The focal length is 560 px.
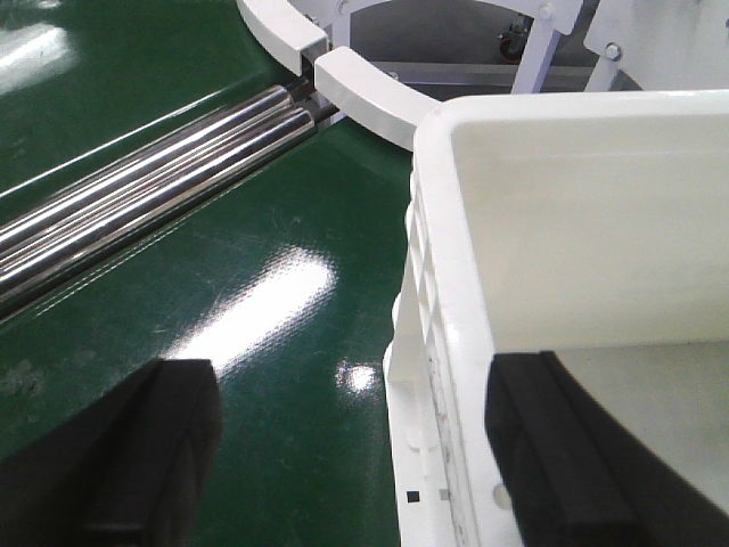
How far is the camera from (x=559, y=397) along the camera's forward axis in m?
0.092

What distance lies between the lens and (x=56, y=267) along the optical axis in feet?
1.478

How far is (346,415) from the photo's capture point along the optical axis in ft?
1.244

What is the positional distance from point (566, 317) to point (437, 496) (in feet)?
0.445

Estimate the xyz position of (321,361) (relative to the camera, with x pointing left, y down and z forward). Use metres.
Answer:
(0.019, 0.080, 0.400)

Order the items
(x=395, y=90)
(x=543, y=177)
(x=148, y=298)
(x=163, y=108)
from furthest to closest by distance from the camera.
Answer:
(x=163, y=108) > (x=395, y=90) > (x=148, y=298) > (x=543, y=177)

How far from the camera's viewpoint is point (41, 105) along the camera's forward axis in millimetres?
547

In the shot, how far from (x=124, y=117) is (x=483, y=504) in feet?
1.650

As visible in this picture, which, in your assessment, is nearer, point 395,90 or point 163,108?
point 395,90

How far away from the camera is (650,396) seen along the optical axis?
0.382 meters

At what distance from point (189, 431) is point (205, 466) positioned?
0.060 ft

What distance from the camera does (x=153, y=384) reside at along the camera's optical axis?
0.323 feet

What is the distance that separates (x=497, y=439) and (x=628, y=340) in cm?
33.5

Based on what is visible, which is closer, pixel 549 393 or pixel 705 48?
pixel 549 393

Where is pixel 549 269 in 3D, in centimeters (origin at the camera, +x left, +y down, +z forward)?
(-10.9, 1.1, 30.5)

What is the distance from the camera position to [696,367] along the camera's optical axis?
392 millimetres

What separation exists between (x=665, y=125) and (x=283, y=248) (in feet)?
0.971

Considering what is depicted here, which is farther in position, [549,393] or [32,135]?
[32,135]

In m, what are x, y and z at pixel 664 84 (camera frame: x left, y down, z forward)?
(-0.449, -0.234, 0.804)

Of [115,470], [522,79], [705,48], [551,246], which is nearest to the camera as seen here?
[115,470]

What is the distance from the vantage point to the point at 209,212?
18.69 inches

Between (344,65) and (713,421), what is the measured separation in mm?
399

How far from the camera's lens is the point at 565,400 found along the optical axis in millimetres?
91
